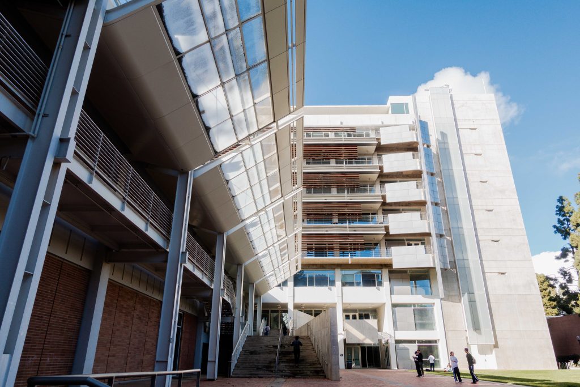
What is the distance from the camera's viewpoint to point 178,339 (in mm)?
21094

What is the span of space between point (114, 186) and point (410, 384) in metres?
12.6

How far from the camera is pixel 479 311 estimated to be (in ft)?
117

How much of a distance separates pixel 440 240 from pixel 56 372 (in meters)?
34.2

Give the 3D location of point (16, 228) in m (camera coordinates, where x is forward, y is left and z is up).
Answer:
(5.37, 3.71, -0.48)

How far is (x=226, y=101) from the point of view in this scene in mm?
11375

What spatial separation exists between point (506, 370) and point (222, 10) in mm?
35550

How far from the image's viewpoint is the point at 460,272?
3709 cm

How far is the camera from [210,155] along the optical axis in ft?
41.3

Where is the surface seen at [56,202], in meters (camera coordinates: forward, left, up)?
(5.92, 3.49, -0.14)

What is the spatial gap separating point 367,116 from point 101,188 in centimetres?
3904

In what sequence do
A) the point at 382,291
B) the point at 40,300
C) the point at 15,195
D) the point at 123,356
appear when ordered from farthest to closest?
the point at 382,291 > the point at 123,356 > the point at 40,300 > the point at 15,195

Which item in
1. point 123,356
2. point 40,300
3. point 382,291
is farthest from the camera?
point 382,291

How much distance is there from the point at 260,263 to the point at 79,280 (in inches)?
714

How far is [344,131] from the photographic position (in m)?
43.1

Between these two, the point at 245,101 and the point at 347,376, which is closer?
the point at 245,101

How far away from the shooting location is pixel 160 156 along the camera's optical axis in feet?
38.2

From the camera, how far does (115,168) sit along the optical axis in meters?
9.45

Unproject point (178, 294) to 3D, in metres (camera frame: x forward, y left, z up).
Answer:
(11.27, 3.18, -2.87)

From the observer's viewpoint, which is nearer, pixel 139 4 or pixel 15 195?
pixel 15 195

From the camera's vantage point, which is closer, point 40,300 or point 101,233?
point 40,300

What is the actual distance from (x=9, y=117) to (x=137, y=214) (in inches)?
197

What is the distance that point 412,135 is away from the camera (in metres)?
41.2
